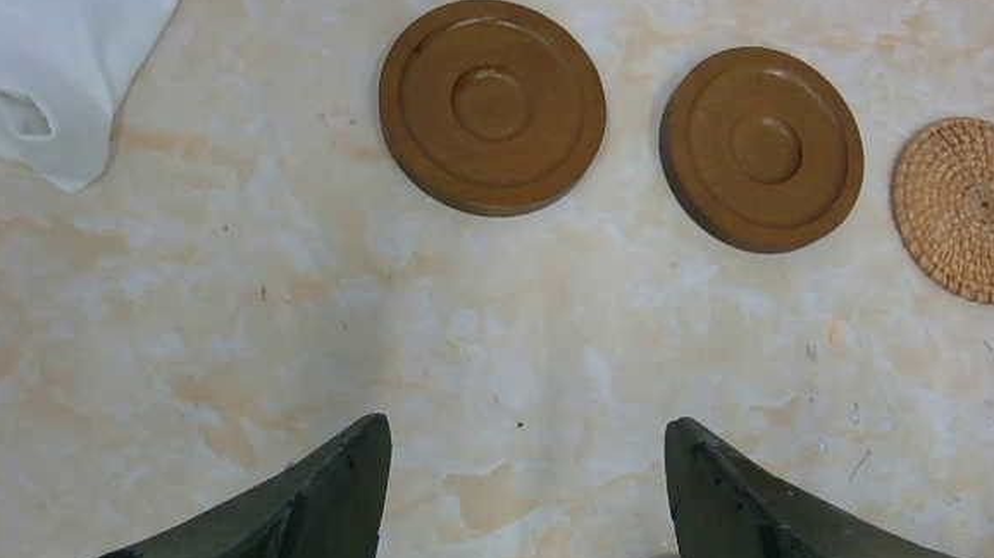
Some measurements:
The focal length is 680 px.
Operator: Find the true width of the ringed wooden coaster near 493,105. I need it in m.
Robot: From the image, the width of the ringed wooden coaster near 493,105 is estimated at 0.108 meters.
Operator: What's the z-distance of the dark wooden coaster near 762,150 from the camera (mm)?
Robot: The dark wooden coaster near 762,150 sits 346 millimeters from the camera.
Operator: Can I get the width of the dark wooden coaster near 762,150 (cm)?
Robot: To grasp the dark wooden coaster near 762,150, the gripper must open about 10.8 centimeters.
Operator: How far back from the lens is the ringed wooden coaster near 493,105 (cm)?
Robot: The ringed wooden coaster near 493,105 sits 32.5 centimeters from the camera.
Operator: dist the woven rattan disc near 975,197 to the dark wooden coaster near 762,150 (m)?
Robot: The straight-line distance between the woven rattan disc near 975,197 and the dark wooden coaster near 762,150 is 0.128 meters.
